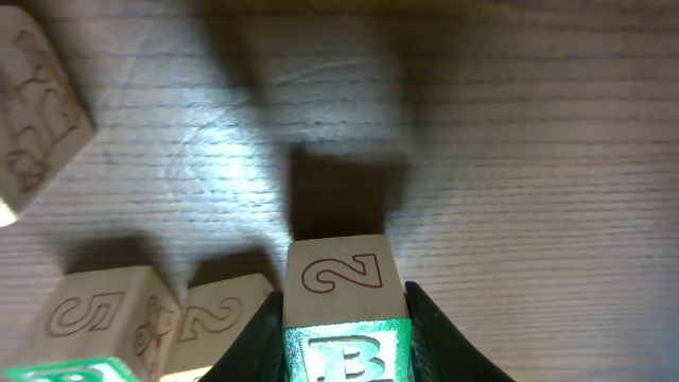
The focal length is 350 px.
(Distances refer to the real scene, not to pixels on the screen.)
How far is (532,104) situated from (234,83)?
73 mm

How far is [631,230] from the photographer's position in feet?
0.392

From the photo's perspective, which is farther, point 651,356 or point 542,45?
point 651,356

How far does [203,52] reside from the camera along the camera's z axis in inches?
2.86

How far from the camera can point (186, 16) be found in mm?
68

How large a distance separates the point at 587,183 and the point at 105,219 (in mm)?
143

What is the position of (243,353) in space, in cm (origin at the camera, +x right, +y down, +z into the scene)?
(-1.7, 3.0, 6.3)

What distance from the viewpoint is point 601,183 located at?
10.4cm

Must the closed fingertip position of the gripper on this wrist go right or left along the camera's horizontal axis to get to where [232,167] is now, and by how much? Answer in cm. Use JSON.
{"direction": "left", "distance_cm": 2.7}

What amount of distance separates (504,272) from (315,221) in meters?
0.076

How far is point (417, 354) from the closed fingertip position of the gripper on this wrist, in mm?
25

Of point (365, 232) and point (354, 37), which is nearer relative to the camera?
point (354, 37)

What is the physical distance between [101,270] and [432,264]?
0.365 ft

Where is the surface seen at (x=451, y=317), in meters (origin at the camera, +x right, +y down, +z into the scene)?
(0.049, 0.054, 0.145)

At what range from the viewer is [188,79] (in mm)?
76

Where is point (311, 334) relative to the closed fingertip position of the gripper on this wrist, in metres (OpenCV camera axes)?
(-0.006, -0.001, -0.015)

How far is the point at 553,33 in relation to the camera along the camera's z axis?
76 millimetres

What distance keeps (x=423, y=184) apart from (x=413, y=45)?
0.039 metres

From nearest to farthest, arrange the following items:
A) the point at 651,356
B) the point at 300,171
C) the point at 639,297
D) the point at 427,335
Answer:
the point at 427,335 < the point at 300,171 < the point at 639,297 < the point at 651,356

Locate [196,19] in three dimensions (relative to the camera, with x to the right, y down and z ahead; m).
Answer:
(-0.028, -0.034, 0.069)

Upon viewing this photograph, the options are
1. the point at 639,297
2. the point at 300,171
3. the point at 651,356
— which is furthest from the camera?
the point at 651,356

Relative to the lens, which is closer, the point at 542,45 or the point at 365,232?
the point at 542,45

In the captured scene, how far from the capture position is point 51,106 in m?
0.069

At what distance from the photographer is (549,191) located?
10.5cm

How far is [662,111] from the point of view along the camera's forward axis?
90 mm

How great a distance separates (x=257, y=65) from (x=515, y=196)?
0.274 ft

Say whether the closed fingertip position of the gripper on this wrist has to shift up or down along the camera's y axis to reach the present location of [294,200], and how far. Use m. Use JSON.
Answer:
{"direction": "up", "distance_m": 0.032}
